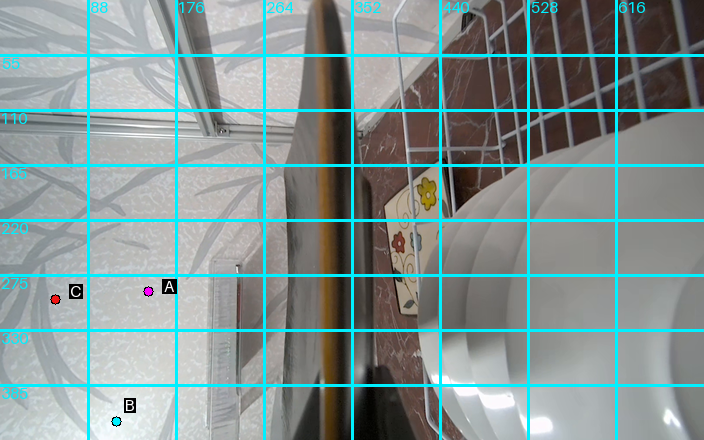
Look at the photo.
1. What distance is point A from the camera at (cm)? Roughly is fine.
About 67 centimetres
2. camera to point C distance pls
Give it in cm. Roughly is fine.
About 62 centimetres
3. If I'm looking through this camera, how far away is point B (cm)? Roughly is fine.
About 63 centimetres
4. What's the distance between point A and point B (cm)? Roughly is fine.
About 26 centimetres
